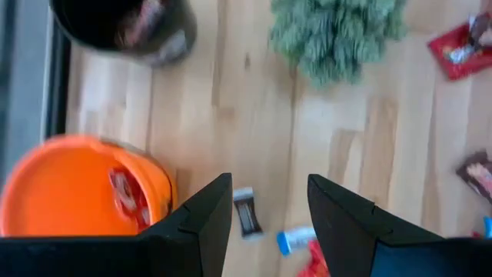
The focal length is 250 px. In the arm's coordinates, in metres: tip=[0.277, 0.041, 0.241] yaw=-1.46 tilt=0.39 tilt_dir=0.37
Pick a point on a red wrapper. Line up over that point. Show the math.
Red wrapper: pixel (453, 41)
Going straight down, the gripper lands at: (274, 159)
Offset right in the image ≈ 0.239 m
Offset up in the image ≈ 0.159 m
Image right, in the arm's axes = (cos(yaw), sin(yaw)) = (cos(-1.46), sin(-1.46)) = (0.111, -0.994)
Image up, in the arm's axes = (-sin(yaw), cos(yaw)) = (0.994, 0.111)
Move = offset right · image right + offset up · image up = 0.239 · (0.111, -0.994) + 0.159 · (0.994, 0.111) = (0.185, -0.220) m
Goal = tip + move = (0.277, 0.041) + (0.185, -0.220) = (0.462, -0.179) m
Distance to move = √(0.185² + (-0.220)²) = 0.287 m
Lined up to begin with (within 0.02 m)? 0.287 ≥ 0.02, so no
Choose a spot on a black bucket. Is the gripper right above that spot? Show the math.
Black bucket: pixel (89, 18)
Going straight down, the gripper lands at: (274, 159)
Offset right in the image ≈ -0.226 m
Offset up in the image ≈ 0.177 m
Image right, in the arm's axes = (cos(yaw), sin(yaw)) = (cos(-1.46), sin(-1.46)) = (0.111, -0.994)
Image up, in the arm's axes = (-sin(yaw), cos(yaw)) = (0.994, 0.111)
Move = offset right · image right + offset up · image up = -0.226 · (0.111, -0.994) + 0.177 · (0.994, 0.111) = (0.151, 0.244) m
Goal = tip + move = (0.277, 0.041) + (0.151, 0.244) = (0.428, 0.285) m
Distance to move = √(0.151² + 0.244²) = 0.287 m
Lined up (within 0.02 m)? 0.287 ≥ 0.02, so no
